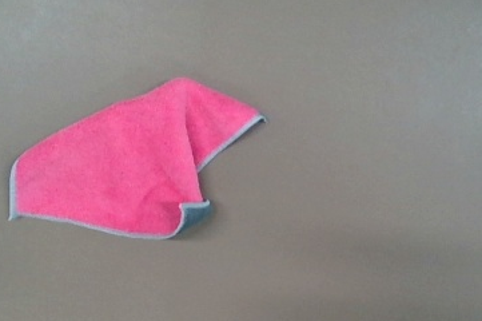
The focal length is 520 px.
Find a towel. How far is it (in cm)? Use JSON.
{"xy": [124, 167], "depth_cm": 55.7}
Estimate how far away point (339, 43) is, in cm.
54.1
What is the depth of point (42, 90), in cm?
54.9
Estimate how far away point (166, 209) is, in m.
0.561
